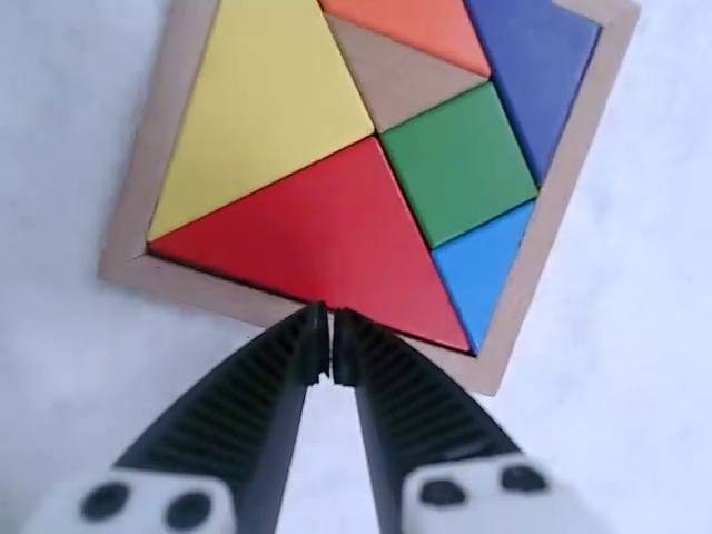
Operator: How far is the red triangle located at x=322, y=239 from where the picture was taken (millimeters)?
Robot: About 150 mm
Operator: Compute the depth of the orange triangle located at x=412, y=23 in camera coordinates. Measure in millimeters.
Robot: About 146 mm
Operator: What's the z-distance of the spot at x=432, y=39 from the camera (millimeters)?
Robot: About 147 mm
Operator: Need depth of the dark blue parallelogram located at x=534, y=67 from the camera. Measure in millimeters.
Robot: About 150 mm
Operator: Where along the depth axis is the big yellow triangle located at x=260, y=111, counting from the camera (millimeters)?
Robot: About 145 mm
